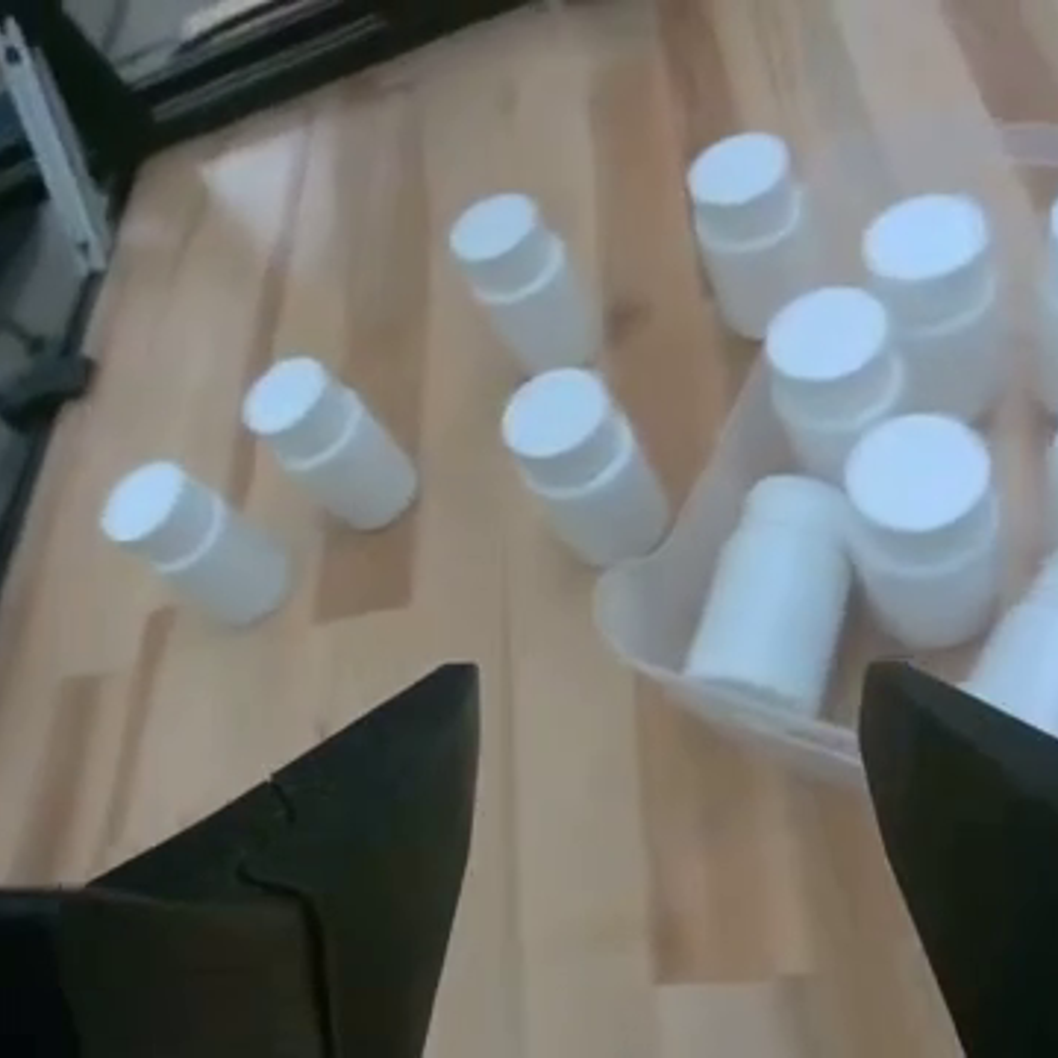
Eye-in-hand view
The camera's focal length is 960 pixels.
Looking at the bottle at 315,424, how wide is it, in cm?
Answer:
3.7 cm
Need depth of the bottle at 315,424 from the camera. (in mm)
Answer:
352 mm
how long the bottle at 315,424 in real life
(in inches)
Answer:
3.0 in
